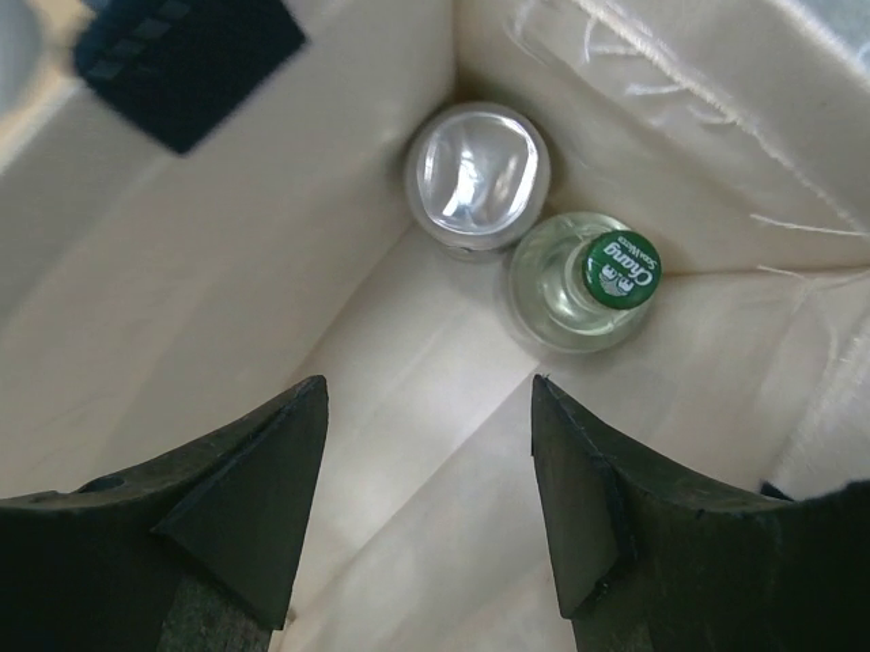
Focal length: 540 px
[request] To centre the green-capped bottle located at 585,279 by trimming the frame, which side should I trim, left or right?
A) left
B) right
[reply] A
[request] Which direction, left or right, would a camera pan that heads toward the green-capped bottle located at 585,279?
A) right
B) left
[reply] A
